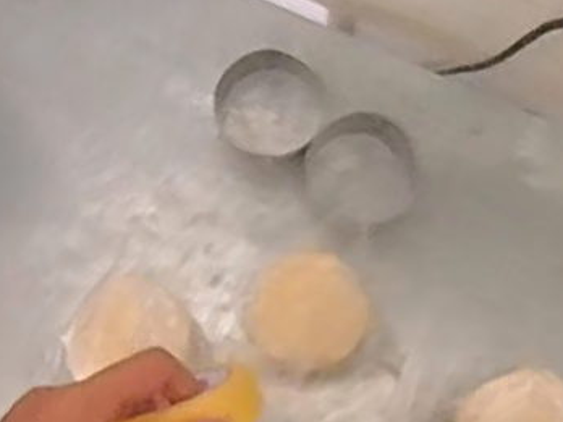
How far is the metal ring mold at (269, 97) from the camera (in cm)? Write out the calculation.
Edge pixels: (212, 104), (326, 104)
Physical size ≈ 8.7 cm
Size in the image = 326 - 212 = 114 px
Focal length ≈ 920 px
Distance from the camera = focal length · physical size / size in the image = 920 · 8.7 / 114 = 70.2 cm
